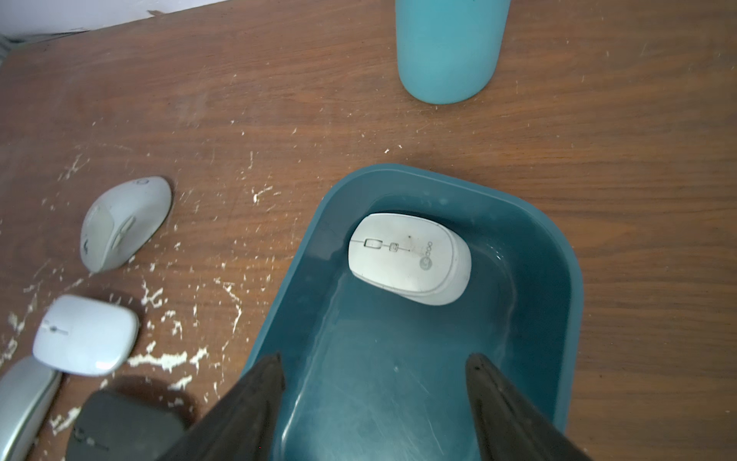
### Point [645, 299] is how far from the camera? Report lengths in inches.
7.2 in.

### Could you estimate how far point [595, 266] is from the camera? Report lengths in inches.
7.7 in.

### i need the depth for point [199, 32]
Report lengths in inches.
15.3 in.

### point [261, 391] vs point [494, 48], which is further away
Point [494, 48].

